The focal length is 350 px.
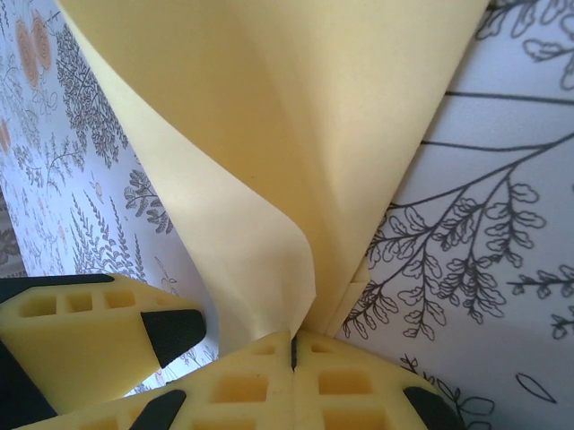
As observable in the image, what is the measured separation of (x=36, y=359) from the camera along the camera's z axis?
0.107m

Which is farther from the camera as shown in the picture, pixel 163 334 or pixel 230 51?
pixel 163 334

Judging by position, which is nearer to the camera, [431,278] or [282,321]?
[431,278]

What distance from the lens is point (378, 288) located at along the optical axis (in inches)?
2.83

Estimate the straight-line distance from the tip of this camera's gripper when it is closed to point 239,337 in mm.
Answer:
20

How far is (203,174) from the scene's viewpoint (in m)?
0.078

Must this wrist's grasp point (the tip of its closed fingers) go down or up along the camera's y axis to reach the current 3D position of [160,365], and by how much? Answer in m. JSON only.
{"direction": "down", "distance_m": 0.022}

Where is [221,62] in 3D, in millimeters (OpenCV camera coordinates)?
(-14, -31, 72)

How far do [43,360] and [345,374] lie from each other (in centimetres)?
9.7

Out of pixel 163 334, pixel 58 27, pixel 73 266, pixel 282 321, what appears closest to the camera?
pixel 282 321

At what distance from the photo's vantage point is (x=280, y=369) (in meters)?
0.069

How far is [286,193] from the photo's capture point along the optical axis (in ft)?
0.238

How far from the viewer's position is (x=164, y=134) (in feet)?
0.252

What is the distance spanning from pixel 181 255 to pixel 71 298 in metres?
0.039

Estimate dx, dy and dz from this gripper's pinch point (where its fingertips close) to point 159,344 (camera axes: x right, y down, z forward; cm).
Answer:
(-4.9, 1.2, 3.4)

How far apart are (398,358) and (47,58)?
230 millimetres

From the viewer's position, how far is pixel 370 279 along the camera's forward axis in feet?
0.238

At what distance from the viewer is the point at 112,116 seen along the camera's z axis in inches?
5.79

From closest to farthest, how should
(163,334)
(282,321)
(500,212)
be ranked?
(500,212) < (282,321) < (163,334)

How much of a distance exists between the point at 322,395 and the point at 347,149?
1.69 inches

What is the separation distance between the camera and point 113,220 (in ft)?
0.589

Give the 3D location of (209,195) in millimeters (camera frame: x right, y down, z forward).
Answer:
(-19, -4, 81)

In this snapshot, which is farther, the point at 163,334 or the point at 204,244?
the point at 163,334

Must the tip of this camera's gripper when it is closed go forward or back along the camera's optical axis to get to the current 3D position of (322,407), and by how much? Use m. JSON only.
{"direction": "back", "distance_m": 0.037}

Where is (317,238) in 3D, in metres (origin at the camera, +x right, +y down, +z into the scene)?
(0.006, 0.005, 0.072)

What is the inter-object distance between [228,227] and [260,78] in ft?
0.114

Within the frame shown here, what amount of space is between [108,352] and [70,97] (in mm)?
137
